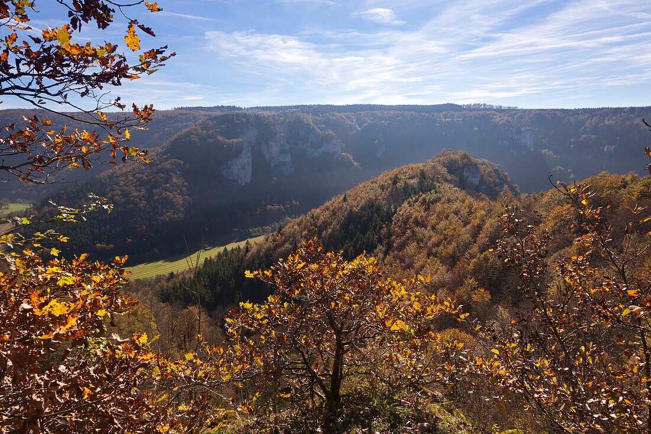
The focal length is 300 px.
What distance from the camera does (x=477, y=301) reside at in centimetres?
2247

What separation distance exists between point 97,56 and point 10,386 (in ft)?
8.86

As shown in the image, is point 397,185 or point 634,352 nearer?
point 634,352

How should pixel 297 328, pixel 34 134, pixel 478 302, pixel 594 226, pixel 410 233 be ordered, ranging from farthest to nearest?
pixel 410 233 → pixel 478 302 → pixel 297 328 → pixel 594 226 → pixel 34 134

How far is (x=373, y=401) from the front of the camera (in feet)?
17.7

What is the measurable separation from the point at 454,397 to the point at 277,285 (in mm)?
5718

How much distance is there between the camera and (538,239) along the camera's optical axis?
453 centimetres

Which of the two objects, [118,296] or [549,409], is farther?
[549,409]

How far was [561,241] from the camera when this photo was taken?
23406 mm

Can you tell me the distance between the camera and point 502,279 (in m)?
25.6

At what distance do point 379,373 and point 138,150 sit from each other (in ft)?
18.3

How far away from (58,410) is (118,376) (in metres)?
0.41

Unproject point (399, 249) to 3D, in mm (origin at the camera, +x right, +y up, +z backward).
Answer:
(11445, -5016, -45719)

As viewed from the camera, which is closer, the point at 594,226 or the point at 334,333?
the point at 594,226

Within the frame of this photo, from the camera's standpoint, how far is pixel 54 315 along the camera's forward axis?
1.97 metres

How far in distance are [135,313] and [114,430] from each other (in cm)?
3045

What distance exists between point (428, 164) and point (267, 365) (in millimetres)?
81150

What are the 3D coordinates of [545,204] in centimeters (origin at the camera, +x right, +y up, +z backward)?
(2429, 137, -3278)

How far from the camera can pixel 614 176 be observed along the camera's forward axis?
2994cm

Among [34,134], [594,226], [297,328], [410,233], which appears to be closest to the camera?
[34,134]

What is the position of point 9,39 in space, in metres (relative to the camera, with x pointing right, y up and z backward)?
(-2.27, 1.28, -2.13)

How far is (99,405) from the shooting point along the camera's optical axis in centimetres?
244

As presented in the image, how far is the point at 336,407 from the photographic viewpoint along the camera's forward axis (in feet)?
17.2
